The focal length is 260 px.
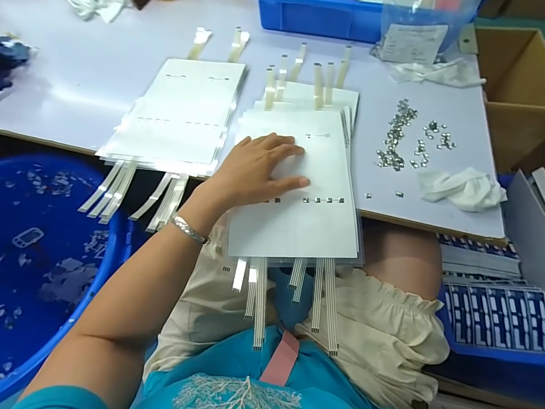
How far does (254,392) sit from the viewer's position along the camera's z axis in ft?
0.882

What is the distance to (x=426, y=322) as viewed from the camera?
36.5 centimetres

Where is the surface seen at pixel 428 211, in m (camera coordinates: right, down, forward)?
(0.215, 0.009, 0.358)

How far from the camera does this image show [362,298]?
0.397 m

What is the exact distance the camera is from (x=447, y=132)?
423 mm

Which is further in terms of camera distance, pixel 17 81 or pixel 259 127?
pixel 17 81

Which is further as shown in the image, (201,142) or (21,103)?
(21,103)

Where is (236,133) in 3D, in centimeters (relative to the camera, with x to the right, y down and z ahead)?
(-6.1, -11.8, 43.7)

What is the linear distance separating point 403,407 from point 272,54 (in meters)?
0.642

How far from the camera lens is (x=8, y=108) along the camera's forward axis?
502 millimetres

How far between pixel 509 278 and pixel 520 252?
76mm

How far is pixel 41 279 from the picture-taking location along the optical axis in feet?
2.753

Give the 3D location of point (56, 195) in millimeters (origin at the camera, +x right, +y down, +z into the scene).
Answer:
(-621, -26, 748)

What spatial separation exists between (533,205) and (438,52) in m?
0.465

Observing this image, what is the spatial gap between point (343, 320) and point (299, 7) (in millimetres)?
597

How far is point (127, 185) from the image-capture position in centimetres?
39.9

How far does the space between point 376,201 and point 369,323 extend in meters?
0.178

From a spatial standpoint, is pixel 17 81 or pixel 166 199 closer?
pixel 166 199

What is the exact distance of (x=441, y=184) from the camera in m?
0.370

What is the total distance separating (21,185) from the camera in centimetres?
67.5

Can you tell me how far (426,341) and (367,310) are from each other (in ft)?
0.285

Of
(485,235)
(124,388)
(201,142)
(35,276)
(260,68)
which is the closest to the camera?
(124,388)

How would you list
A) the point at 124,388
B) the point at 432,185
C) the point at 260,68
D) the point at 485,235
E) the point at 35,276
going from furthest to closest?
the point at 35,276
the point at 260,68
the point at 432,185
the point at 485,235
the point at 124,388
